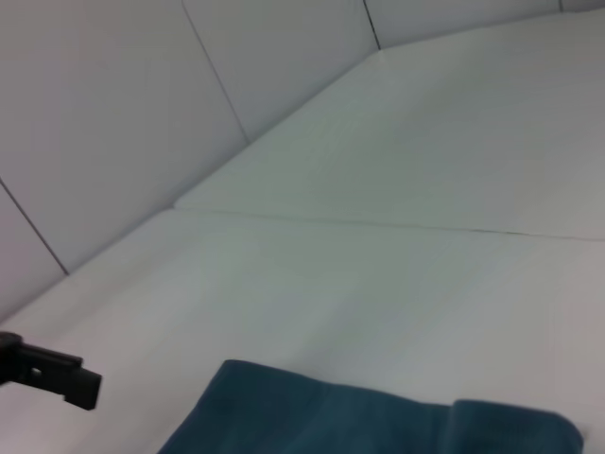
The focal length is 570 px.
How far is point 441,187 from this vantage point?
1.918 ft

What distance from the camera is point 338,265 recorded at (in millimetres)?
540

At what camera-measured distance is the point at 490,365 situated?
0.360m

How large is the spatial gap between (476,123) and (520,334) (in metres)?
0.373

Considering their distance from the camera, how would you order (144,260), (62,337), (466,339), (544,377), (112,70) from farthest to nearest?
(112,70), (144,260), (62,337), (466,339), (544,377)

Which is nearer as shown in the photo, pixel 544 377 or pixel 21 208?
pixel 544 377

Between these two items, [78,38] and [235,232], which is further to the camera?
[78,38]

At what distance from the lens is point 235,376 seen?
0.443 m

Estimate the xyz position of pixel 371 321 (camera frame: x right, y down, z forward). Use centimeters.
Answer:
(4.9, 7.1, 44.8)

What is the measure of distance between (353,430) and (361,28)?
0.972 metres

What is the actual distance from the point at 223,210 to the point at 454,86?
1.225 ft

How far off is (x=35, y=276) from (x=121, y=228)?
0.140m

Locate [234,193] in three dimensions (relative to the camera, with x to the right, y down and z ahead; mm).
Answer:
(-106, -53, 834)

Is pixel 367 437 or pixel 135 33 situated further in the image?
pixel 135 33

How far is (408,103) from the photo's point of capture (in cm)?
84.6

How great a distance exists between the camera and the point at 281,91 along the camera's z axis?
42.11 inches

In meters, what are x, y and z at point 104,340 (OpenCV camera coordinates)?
(-0.215, 0.116, 0.609)

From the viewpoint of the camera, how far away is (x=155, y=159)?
924mm

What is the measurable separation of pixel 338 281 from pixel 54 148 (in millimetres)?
520

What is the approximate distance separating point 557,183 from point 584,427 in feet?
0.852

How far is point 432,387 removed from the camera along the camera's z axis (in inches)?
14.35

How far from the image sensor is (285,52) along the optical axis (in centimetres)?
106.4

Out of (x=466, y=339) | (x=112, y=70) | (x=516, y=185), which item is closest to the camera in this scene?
(x=466, y=339)
